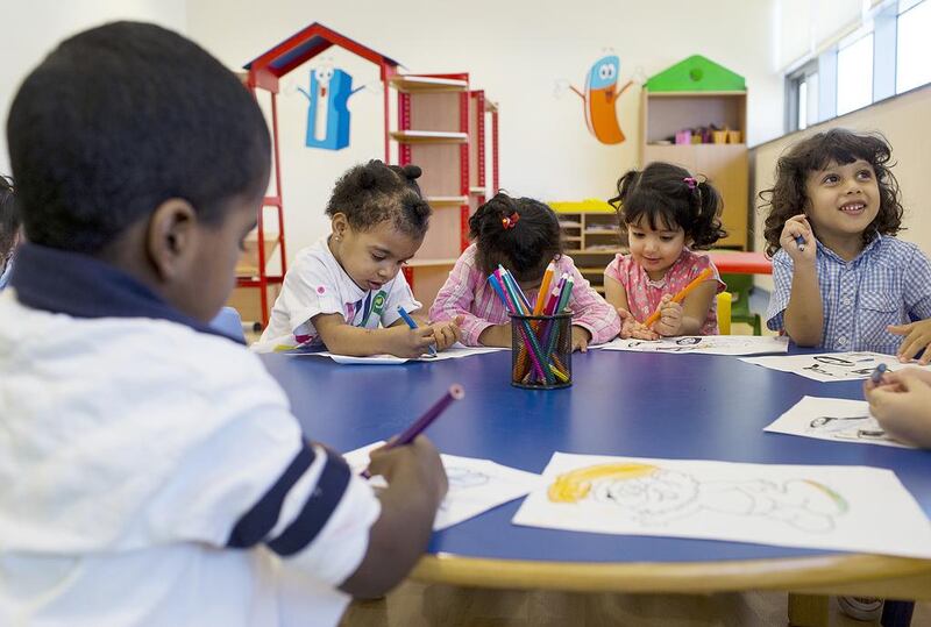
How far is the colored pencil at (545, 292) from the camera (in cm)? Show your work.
Opposite edges: (553, 262), (536, 315)
Actual span across the view ≈ 7.6 cm
Span in the image = √((553 − 536)² + (315 − 262)²) = 56 px
Focal length ≈ 790 px
Distance from the camera = focal length × actual span / span in the image = 790 × 7.6 / 56 = 107.2 cm
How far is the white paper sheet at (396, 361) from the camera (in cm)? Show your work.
Opposite edges: (290, 355), (503, 348)
Actual span across the view ≈ 36.1 cm
Span in the image = √((503 − 290)² + (355 − 348)²) = 213 px
Distance from the camera = focal length × actual span / span in the image = 790 × 36.1 / 213 = 133.9 cm
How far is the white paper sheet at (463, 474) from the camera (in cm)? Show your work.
Opposite edges: (345, 454), (537, 487)
Actual span across the view ≈ 16.3 cm
Span in the image = √((537 − 345)² + (487 − 454)²) = 195 px
Distance from the camera = focal length × actual span / span in the image = 790 × 16.3 / 195 = 66.0 cm
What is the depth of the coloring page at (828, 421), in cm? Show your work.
Opposite edges: (766, 431), (906, 445)
Actual span across the view ≈ 15.1 cm
Span in the image = √((906 − 766)² + (445 − 431)²) = 141 px
Distance from the camera = focal length × actual span / span in the image = 790 × 15.1 / 141 = 84.6 cm
